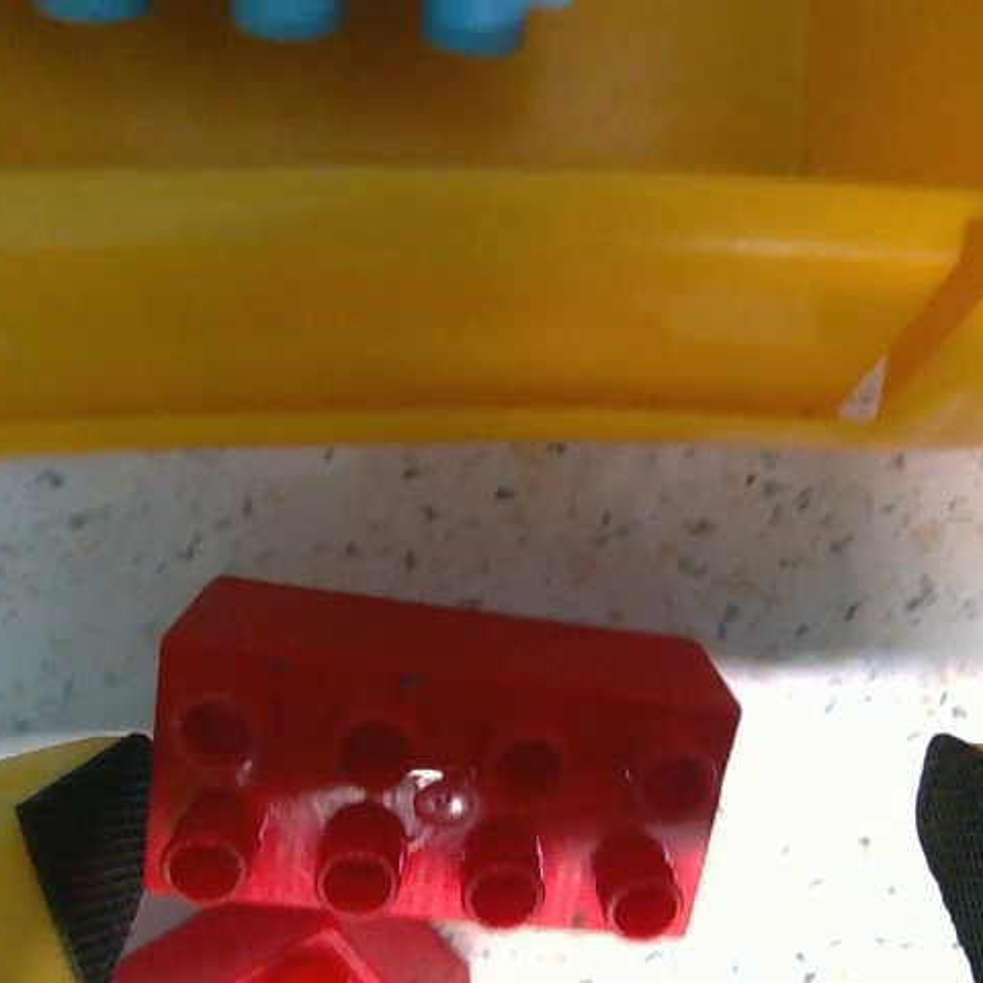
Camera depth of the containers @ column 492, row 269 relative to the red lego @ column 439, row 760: closer.
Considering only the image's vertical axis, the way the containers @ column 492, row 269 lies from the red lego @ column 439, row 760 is up.
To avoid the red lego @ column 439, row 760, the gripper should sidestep right.
